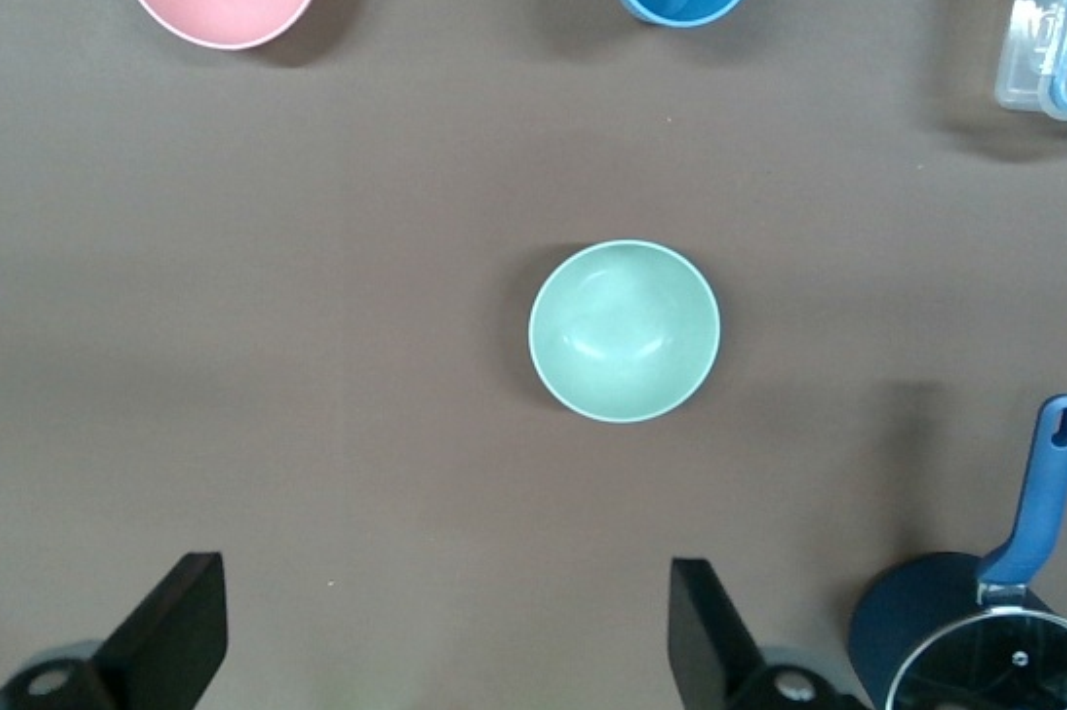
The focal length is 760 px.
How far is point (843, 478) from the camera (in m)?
0.615
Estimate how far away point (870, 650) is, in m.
0.602
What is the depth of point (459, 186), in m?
0.567
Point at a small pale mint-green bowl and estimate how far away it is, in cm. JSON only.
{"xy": [627, 315], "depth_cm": 57.9}
